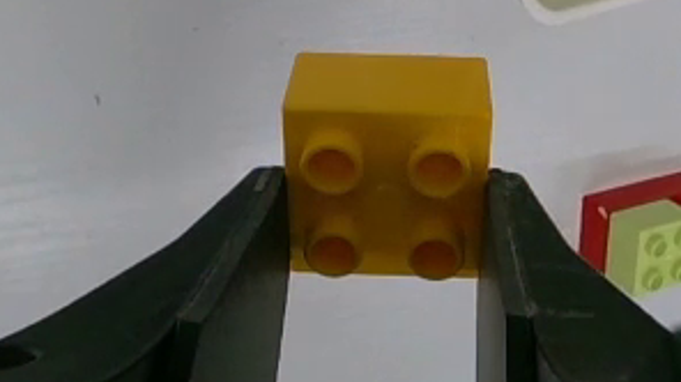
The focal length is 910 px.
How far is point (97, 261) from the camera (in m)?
0.30
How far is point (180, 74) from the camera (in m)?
0.30
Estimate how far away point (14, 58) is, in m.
0.27
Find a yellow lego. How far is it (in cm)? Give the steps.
Pixel: (387, 132)
Endpoints: (383, 276), (389, 55)
Apparent size = sqrt((389 - 383)^2 + (276 - 55)^2) = 221 px
True size: about 3.6 cm
Depth = focal length * true size / apparent size = 910 * 3.6 / 221 = 14.8 cm
